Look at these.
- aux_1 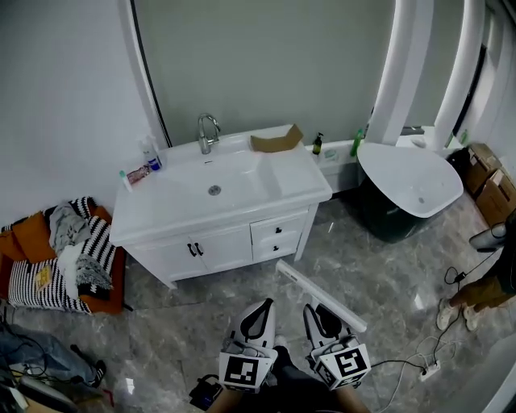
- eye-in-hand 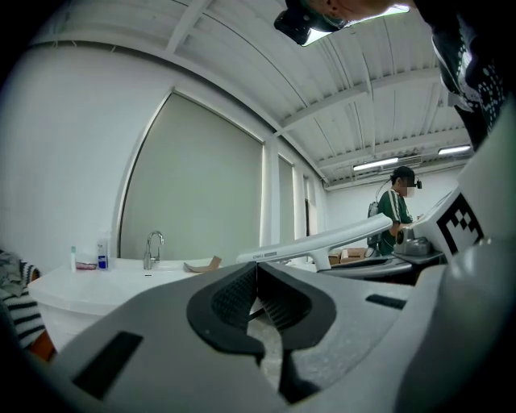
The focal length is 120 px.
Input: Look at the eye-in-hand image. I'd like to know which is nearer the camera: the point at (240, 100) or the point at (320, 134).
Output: point at (240, 100)
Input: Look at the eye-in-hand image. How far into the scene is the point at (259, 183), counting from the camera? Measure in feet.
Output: 6.0
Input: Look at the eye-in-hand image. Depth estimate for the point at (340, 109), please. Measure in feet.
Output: 4.8
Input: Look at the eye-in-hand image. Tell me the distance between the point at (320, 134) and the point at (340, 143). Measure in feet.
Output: 2.0
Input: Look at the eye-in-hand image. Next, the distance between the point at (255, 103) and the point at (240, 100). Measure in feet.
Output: 0.9
